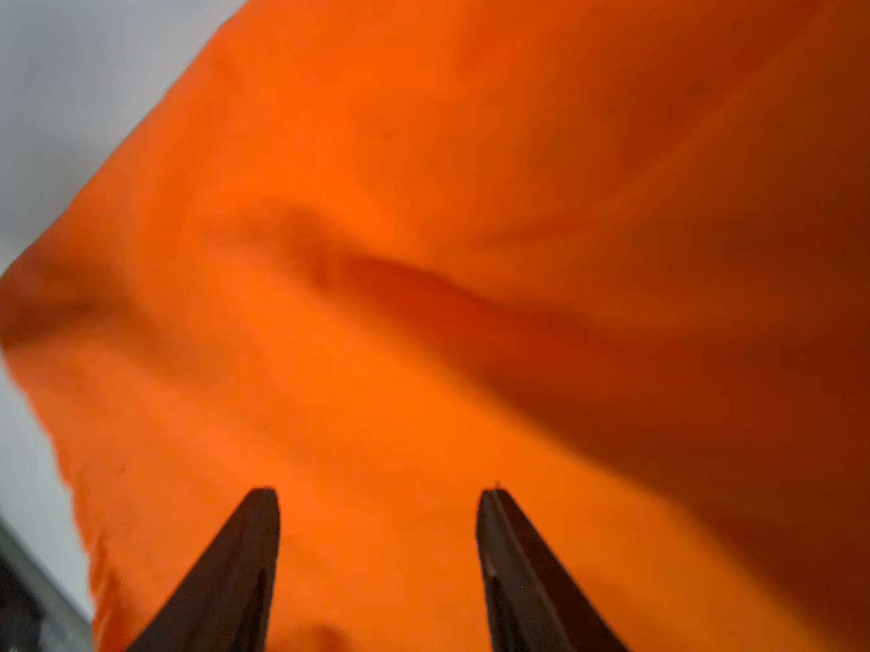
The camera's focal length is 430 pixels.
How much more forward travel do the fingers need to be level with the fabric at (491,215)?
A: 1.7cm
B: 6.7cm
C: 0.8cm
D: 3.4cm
B
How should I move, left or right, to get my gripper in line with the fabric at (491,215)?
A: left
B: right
B
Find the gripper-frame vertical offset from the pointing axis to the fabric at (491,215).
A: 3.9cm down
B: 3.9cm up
B
